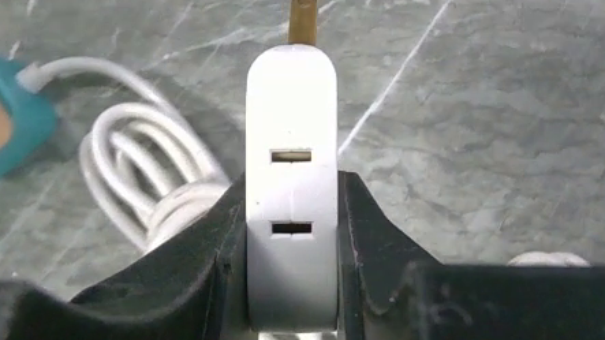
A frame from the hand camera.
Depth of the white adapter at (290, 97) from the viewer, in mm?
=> about 107 millimetres
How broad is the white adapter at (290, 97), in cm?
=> about 1.6 centimetres
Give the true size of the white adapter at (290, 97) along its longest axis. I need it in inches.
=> about 2.1 inches
